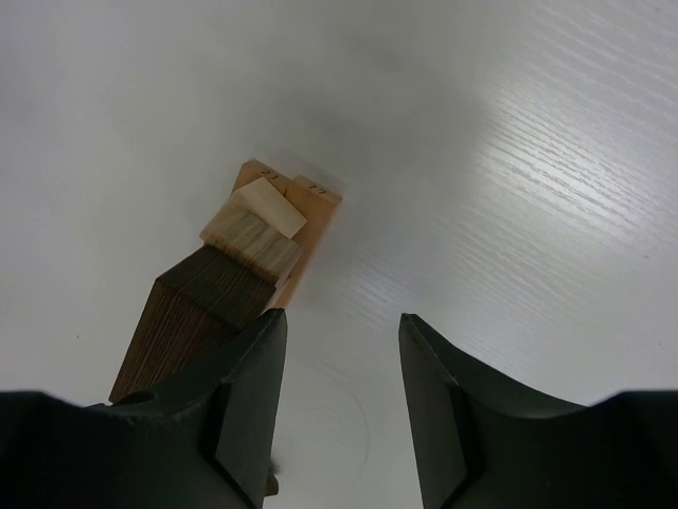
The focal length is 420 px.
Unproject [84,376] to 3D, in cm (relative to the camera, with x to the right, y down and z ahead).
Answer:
(-19.0, 8.5, 29.8)

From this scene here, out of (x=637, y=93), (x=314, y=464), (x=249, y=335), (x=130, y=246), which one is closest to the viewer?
(x=249, y=335)

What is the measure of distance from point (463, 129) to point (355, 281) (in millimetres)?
92

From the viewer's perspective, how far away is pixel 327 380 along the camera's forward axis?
251 mm

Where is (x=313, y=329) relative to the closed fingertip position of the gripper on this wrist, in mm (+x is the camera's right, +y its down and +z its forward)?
(-17, 18, 91)

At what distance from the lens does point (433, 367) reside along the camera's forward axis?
9.0 centimetres

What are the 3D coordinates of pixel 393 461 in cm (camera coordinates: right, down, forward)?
(3.0, 12.9, 26.5)

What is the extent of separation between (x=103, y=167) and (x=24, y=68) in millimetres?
61

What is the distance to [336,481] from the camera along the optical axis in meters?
0.283

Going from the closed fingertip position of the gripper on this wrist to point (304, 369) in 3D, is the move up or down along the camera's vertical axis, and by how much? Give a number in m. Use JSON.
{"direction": "down", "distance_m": 0.045}

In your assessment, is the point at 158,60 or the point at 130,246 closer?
the point at 158,60

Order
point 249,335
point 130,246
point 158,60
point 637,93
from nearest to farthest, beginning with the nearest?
point 249,335 → point 637,93 → point 158,60 → point 130,246

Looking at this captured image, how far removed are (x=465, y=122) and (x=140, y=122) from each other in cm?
16.2

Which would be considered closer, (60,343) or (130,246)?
(130,246)

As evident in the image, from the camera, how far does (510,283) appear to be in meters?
0.204

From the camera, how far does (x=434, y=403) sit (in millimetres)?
85

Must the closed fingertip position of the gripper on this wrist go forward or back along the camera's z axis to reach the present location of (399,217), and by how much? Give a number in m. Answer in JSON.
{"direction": "forward", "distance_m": 0.055}

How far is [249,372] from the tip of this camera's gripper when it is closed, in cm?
5.9

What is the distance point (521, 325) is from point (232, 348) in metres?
0.160

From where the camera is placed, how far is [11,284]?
0.914ft

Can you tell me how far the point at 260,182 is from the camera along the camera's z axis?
18.9 cm

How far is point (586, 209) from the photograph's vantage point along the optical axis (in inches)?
7.25

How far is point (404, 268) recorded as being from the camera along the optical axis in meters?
0.213

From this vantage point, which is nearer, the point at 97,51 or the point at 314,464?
the point at 97,51

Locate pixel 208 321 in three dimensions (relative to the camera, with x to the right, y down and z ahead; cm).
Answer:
(-4.1, 1.8, 12.4)

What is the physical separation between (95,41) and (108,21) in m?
0.013

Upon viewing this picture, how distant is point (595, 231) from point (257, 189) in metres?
0.153
